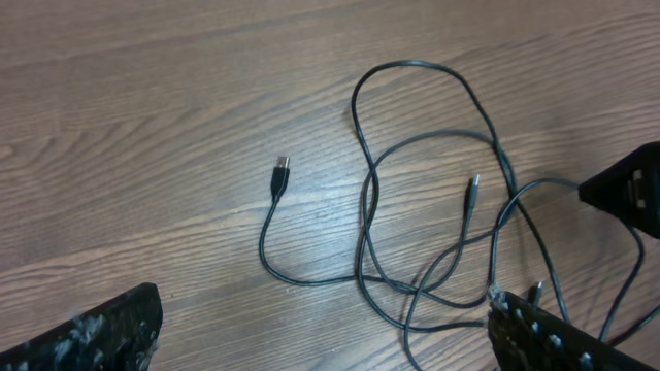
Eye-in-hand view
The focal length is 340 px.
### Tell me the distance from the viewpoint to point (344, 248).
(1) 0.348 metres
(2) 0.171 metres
1

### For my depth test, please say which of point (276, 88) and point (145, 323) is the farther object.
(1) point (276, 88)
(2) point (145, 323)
1

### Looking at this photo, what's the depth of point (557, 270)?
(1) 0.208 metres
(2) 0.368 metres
2

